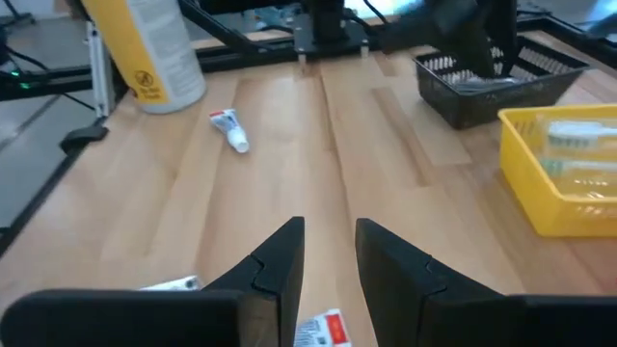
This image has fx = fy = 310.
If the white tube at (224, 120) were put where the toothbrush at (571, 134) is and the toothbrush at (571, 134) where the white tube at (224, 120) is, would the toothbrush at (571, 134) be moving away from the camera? yes
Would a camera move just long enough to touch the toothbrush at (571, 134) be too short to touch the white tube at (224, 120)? yes
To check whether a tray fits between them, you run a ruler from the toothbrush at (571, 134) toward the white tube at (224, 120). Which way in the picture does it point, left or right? left
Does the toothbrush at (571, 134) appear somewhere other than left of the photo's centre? yes
